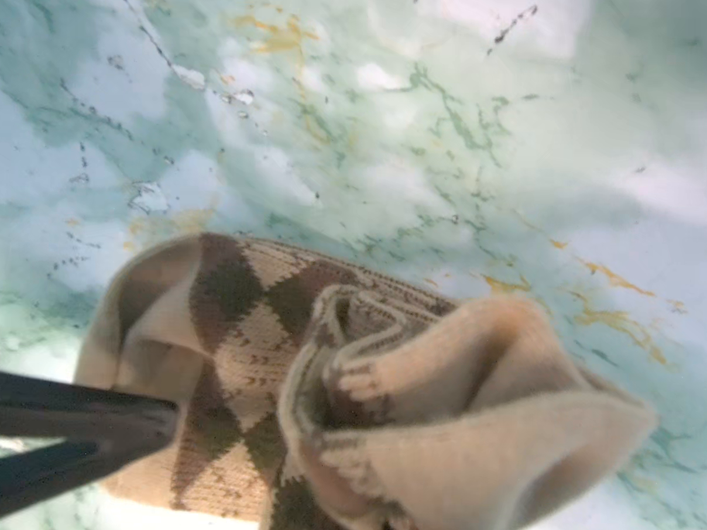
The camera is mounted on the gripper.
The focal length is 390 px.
Determine the distance from the spot at pixel (202,255) to the spot at pixel (221,351).
A. 0.044 m
B. 0.025 m
Answer:
B
For this image, determine the depth of the spot at pixel (162,460).
A. 0.301 m
B. 0.191 m
C. 0.474 m
D. 0.121 m
Answer:
D
Along the viewing direction, how far away is the spot at pixel (202,255)?
A. 0.110 m
B. 0.053 m
Answer:
A
How far is the spot at pixel (404,154) from where the picture was taken?
A. 0.056 m
B. 0.106 m
Answer:
B
Do you think the spot at pixel (240,420) or the spot at pixel (32,416) is closer to the camera?
A. the spot at pixel (240,420)
B. the spot at pixel (32,416)
Answer:
B
How far into the scene is the spot at pixel (221,351), counting from the camera?
A. 0.079 m
B. 0.112 m
Answer:
B
